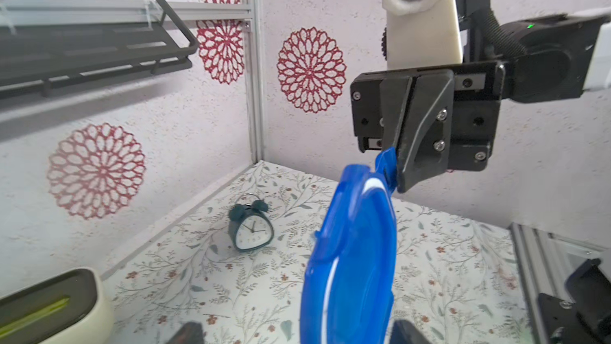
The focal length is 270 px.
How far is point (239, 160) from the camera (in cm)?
84.9
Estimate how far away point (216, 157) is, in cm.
75.7
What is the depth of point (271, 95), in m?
0.830
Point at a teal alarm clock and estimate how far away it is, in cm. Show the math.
Position in the image: (251, 232)
Edges: (228, 230), (269, 221)
Apparent size = sqrt((269 - 228)^2 + (230 - 221)^2) = 42 px
True size: about 8.3 cm
Distance from the camera = focal length * true size / apparent size = 270 * 8.3 / 42 = 53.4 cm
